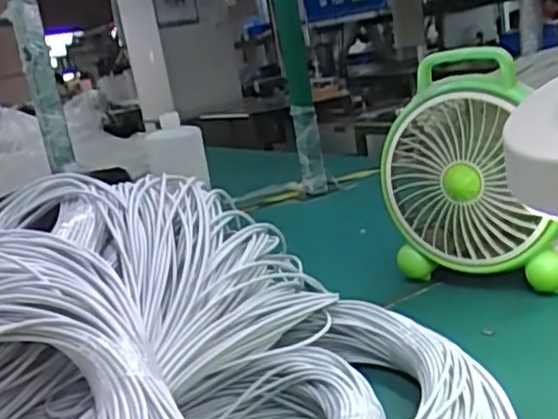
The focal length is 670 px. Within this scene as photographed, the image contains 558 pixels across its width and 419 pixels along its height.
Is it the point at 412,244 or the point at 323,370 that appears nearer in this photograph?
the point at 323,370

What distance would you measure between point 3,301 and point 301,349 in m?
0.229

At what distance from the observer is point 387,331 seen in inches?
23.47

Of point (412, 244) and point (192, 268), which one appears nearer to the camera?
point (192, 268)

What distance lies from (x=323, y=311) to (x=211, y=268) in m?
0.128

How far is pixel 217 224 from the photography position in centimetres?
59.1

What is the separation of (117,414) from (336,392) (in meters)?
0.175

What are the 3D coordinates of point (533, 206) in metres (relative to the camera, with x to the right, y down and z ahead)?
(0.174, -0.002, 0.451)

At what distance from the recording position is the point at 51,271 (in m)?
0.477

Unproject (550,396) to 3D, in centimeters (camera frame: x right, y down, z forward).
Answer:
(22.4, 15.4, 54.5)

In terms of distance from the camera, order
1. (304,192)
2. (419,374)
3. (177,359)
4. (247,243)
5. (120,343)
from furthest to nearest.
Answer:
(304,192), (247,243), (419,374), (177,359), (120,343)

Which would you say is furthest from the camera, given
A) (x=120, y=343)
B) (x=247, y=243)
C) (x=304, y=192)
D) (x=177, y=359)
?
(x=304, y=192)

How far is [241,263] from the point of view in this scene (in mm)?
561

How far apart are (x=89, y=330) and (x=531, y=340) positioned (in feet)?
1.341

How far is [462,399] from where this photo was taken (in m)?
0.473

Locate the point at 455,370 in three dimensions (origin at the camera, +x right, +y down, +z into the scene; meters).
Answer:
(0.134, 0.122, 0.504)

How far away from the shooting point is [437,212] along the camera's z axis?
2.368 feet

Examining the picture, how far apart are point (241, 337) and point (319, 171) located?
70.0cm

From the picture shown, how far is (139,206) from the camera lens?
1.936 feet

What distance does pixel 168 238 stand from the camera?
549 millimetres

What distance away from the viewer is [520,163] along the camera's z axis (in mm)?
441

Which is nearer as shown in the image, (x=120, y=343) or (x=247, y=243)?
(x=120, y=343)

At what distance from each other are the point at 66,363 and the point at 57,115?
0.548 metres
